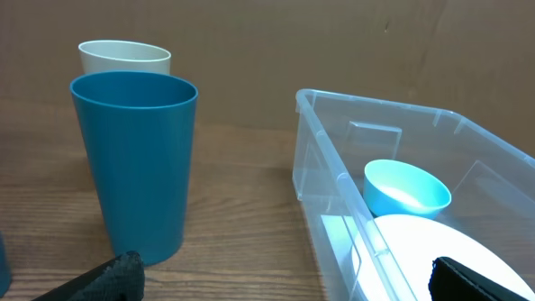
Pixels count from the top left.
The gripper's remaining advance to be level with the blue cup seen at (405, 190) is 12.1 inches.
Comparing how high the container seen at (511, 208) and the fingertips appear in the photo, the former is higher.
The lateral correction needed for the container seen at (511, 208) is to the right.
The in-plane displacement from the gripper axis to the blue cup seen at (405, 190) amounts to 6.9 inches right and 6.3 inches down.
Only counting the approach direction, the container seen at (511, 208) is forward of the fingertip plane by 9.7 inches.
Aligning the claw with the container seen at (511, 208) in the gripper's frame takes 11.5 inches right and 5.9 inches down.
